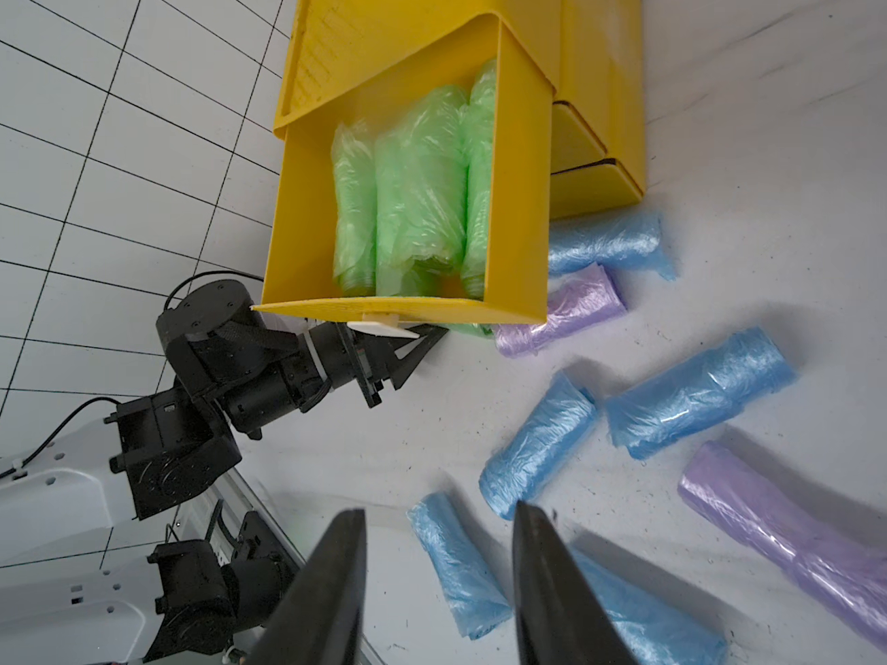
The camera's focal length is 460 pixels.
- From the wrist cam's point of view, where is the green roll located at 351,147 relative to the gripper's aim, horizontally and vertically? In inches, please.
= left 2.4 and up 0.8
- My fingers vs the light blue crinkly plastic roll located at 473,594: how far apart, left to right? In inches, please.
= right 1.0
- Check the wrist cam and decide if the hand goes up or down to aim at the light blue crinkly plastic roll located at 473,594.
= down
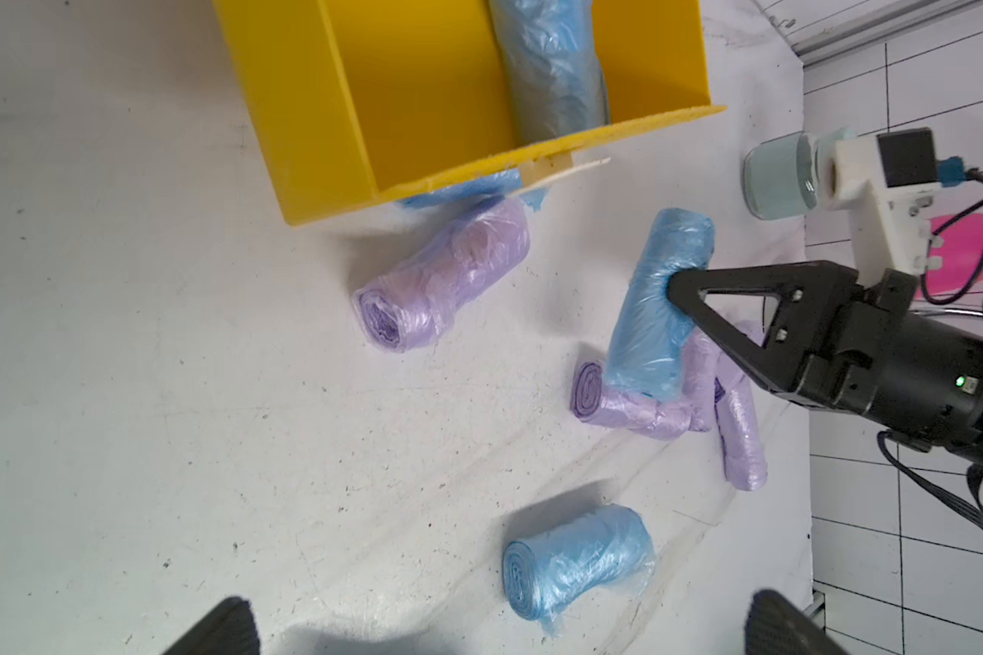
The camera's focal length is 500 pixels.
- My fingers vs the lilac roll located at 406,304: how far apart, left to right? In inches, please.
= left 1.4
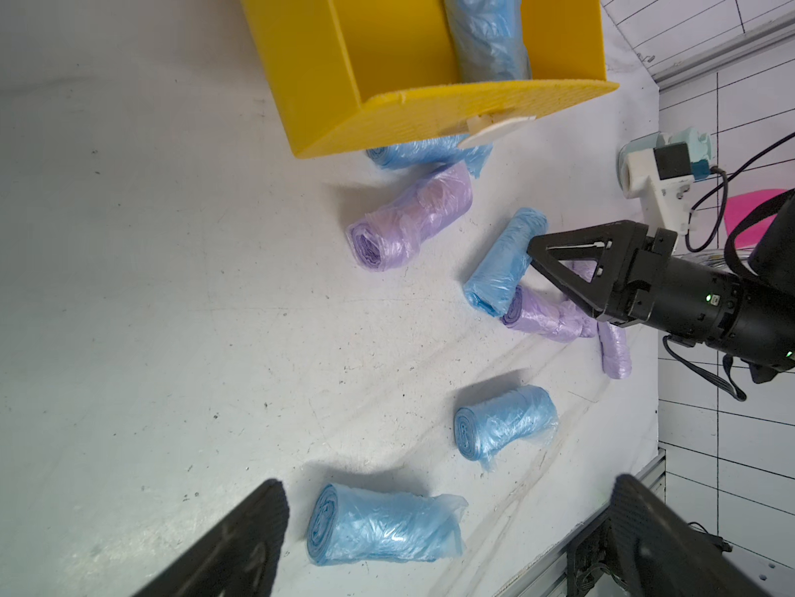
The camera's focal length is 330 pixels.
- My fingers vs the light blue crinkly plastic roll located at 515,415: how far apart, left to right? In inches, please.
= right 2.7
